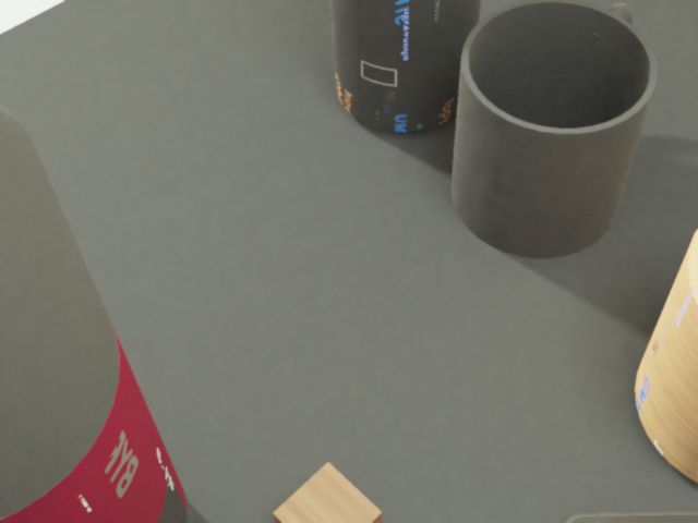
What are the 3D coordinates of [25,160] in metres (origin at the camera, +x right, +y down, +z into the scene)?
(-0.072, -0.022, 0.221)

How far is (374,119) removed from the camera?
20.90 inches

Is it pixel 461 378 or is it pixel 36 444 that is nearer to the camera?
pixel 36 444

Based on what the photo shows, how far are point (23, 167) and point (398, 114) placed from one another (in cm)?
32.4

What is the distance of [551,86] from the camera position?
507 mm

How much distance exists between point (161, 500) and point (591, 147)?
0.228 metres

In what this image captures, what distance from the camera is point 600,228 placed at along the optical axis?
1.593 ft

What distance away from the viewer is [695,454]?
0.401m

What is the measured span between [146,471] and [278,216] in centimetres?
21.7

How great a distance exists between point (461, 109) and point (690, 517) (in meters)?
0.200

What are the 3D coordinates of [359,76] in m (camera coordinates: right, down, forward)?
(0.005, -0.095, 0.512)

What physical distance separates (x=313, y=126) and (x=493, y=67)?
10.9cm

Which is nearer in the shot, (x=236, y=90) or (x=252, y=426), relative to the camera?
(x=252, y=426)

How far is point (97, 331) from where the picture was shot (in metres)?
0.261

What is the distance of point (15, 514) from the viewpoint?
261mm

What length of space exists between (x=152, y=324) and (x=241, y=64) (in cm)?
17.8

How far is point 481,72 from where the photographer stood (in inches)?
18.96

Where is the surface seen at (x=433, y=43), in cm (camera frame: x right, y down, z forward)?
(4.1, -10.6, 48.5)

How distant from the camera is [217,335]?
47.1 centimetres

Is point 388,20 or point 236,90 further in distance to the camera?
point 236,90

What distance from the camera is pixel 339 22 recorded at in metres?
0.497

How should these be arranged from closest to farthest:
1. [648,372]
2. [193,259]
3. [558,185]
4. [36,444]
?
1. [36,444]
2. [648,372]
3. [558,185]
4. [193,259]

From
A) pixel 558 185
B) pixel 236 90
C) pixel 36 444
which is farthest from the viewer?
pixel 236 90
